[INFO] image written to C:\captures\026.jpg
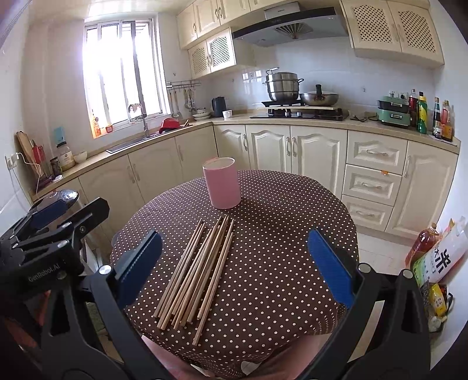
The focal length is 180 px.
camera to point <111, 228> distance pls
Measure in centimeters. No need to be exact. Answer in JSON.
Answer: {"result_cm": 113}
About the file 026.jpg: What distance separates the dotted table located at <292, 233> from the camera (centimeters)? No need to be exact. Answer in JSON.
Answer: {"result_cm": 33}
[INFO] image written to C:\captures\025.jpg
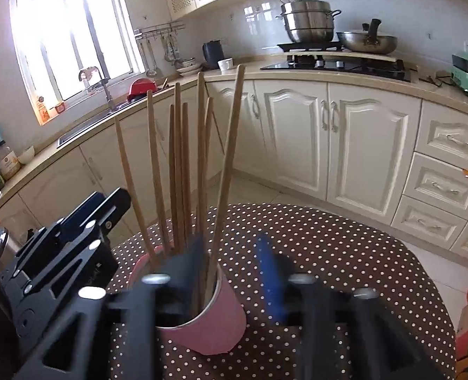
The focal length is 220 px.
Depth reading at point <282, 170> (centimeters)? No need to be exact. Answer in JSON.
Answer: {"result_cm": 128}
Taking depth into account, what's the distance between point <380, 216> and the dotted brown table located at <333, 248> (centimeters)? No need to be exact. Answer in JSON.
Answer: {"result_cm": 91}
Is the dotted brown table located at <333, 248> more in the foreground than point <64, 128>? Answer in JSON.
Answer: {"result": true}
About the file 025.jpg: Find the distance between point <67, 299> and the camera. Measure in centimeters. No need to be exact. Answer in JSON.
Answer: {"result_cm": 6}
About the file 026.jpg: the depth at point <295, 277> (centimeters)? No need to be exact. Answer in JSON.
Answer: {"result_cm": 24}
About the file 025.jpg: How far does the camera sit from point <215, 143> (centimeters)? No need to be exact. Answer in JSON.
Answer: {"result_cm": 150}
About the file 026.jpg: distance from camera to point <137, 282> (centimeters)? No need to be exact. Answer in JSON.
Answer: {"result_cm": 7}
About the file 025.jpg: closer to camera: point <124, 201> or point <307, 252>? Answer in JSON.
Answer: {"result": "point <124, 201>"}
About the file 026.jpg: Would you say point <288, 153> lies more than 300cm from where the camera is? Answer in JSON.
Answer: {"result": false}
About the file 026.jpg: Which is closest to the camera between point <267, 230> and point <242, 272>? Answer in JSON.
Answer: {"result": "point <242, 272>"}
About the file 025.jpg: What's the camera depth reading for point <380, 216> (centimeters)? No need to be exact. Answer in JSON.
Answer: {"result_cm": 92}
